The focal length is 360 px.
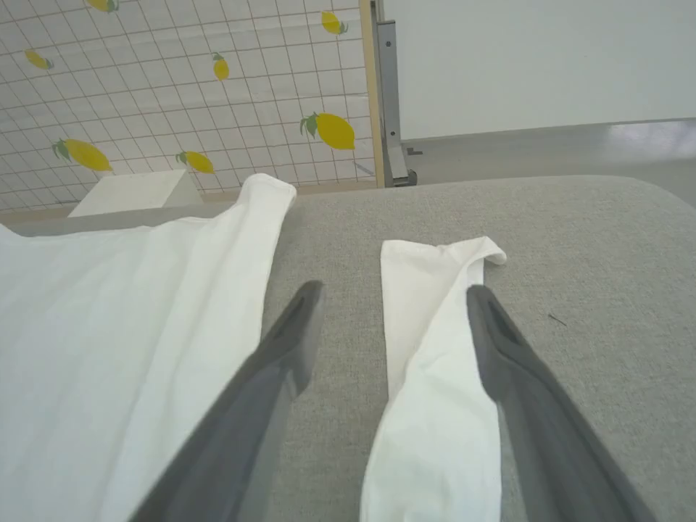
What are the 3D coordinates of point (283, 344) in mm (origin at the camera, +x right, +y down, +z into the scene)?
(-15, 19, 84)

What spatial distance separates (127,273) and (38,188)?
0.94m

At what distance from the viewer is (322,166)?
88.9 centimetres

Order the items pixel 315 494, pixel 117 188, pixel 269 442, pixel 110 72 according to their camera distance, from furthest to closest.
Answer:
pixel 117 188 → pixel 110 72 → pixel 315 494 → pixel 269 442

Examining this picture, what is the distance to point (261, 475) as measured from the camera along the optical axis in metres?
0.07

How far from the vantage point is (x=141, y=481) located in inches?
7.53

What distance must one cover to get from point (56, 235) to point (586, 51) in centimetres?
110.6

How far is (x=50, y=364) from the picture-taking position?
25.2 cm

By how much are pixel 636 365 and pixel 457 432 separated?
5.07 inches

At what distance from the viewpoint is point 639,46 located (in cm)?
79.9

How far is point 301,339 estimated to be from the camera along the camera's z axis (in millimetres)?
86

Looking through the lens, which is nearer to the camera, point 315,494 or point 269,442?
point 269,442

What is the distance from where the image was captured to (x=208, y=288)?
0.26m

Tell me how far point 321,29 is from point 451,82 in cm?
38.5

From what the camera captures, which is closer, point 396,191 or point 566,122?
point 396,191

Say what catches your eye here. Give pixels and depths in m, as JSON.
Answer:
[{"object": "sleeve", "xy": [439, 348], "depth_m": 0.196}]

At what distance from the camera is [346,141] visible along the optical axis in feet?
2.75

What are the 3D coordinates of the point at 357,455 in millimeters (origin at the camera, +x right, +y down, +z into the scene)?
(5, 102, 187)
